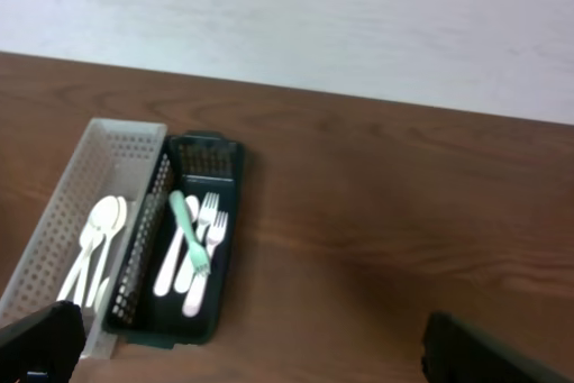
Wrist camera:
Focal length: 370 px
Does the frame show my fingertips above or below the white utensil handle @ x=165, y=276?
In the frame, the fingertips are below the white utensil handle @ x=165, y=276.
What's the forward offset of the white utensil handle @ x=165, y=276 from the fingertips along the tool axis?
Roughly 35.2cm ahead of the tips.
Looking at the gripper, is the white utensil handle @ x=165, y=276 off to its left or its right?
Confirmed: left.
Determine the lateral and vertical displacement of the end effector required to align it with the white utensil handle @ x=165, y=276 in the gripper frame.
Shift 12.3cm to the left and 24.1cm down.
